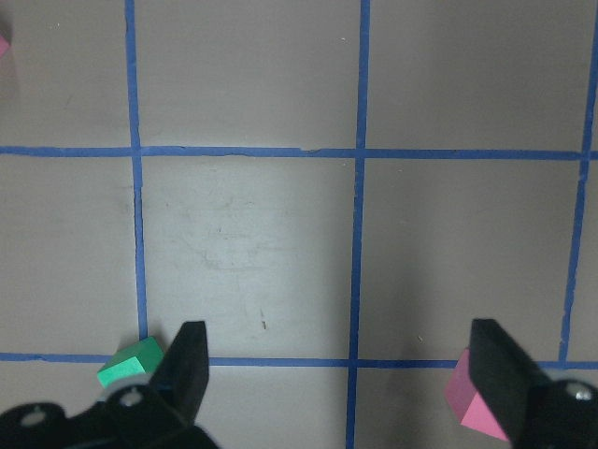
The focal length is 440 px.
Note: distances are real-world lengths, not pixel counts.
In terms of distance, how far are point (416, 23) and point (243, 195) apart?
0.822ft

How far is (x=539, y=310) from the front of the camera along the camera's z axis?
1.601 feet

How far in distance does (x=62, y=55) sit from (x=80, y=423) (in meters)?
0.46

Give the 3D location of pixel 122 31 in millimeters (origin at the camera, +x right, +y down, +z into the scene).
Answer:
(-188, -196, 446)

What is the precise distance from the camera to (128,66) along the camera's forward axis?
1.480 ft

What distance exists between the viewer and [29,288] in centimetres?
48.9

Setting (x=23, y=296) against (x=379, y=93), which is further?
(x=23, y=296)

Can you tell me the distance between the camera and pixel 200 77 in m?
0.45

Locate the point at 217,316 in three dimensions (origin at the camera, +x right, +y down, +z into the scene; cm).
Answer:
(-10.1, 10.5, 49.2)

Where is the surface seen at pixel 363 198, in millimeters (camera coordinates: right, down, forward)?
(61, -26, 470)

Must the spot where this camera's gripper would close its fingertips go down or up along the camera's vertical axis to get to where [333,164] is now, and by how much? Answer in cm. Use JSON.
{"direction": "up", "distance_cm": 10.1}

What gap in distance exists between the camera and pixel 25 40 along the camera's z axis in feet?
1.47

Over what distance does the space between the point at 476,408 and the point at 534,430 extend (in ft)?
1.35

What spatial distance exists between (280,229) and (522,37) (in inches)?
12.50

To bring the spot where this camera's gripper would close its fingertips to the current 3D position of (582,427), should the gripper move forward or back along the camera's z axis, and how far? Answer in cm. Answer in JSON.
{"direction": "back", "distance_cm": 7.3}

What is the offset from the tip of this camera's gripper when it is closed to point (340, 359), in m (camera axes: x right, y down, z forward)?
(0.027, 0.117, 0.340)

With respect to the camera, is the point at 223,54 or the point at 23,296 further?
the point at 23,296

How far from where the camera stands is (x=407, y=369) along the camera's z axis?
50.0cm

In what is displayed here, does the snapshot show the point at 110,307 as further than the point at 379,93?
Yes

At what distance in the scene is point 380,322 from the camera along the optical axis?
49.2cm

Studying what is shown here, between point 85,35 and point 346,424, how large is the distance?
0.51 meters

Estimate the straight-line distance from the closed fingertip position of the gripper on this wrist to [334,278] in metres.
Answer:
0.33

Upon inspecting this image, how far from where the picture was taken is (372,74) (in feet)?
1.48

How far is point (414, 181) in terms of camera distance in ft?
1.53

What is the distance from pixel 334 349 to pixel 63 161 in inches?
14.18
